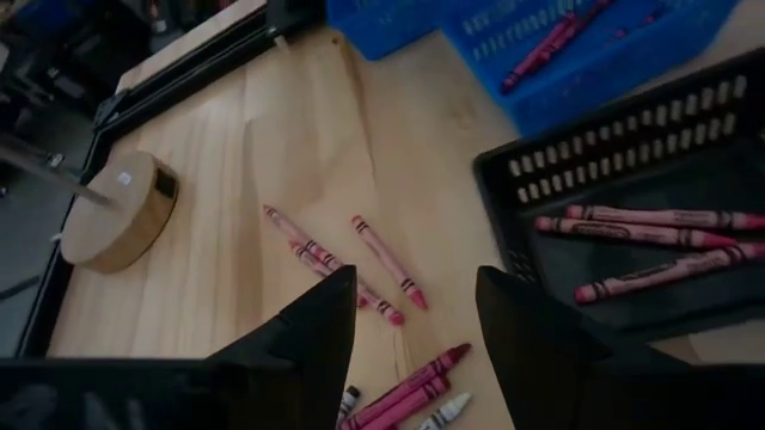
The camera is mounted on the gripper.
Trimming one side off the image so that the pinkish-red crayon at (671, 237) is cut out, which side goes, the left or right?
(A) left (B) right

B

In the camera view, which side of the pinkish-red crayon, left or right, faces toward the gripper?
(A) right (B) left

B

